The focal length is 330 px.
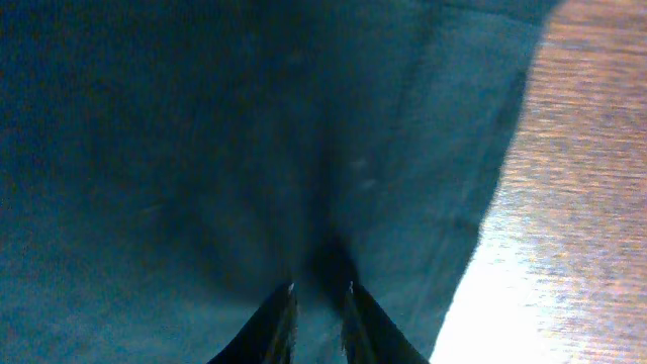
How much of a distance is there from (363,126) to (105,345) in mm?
110

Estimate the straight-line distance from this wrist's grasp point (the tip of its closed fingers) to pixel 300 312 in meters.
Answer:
0.012

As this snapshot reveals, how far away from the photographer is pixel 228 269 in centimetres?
10.0

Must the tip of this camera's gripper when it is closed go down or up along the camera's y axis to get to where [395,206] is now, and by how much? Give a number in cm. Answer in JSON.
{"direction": "up", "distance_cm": 2.7}

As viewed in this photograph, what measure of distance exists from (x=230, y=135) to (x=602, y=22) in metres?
0.100

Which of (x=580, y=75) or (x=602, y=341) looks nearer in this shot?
(x=580, y=75)

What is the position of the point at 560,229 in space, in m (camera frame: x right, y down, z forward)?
(0.071, 0.014, 0.096)

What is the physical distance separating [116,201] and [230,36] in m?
0.058

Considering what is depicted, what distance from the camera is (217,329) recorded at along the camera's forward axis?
0.106 meters

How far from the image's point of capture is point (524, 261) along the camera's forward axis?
0.324 ft

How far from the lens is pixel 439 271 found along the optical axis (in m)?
0.100

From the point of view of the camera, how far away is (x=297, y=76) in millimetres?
85

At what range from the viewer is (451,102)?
3.44 inches

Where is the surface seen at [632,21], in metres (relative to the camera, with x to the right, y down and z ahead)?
(0.079, -0.040, 0.083)

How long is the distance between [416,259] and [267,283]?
0.046 m

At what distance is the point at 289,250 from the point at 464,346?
0.218 ft

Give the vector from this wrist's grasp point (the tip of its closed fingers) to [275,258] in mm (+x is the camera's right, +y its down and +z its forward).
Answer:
(-13, -12, 4)

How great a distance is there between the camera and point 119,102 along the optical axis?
88 mm

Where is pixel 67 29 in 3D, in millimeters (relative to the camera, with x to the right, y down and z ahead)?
(-65, -39, 83)

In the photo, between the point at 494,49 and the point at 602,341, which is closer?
the point at 494,49

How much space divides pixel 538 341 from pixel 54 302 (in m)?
0.157

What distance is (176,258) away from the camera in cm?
9.9

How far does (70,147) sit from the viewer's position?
0.299 ft

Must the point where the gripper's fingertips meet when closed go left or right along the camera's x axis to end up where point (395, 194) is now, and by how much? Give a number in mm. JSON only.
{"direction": "right", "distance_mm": 22}

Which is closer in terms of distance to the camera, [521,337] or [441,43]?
[441,43]
